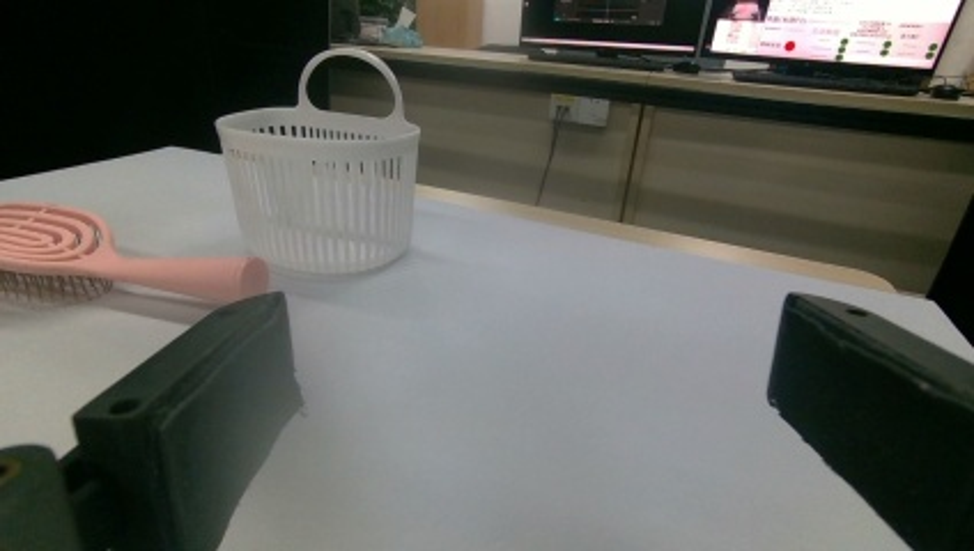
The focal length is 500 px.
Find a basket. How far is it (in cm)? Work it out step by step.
Location: (320, 191)
Edge pixels: (232, 187), (418, 144)
Apparent size = √((418 − 232)² + (187 − 144)²) = 191 px
Physical size ≈ 12.8 cm
Depth = focal length × physical size ÷ apparent size = 500 × 12.8 ÷ 191 = 33.5 cm
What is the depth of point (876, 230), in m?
1.331
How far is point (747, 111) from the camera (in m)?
1.310
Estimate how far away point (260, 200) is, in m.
0.322
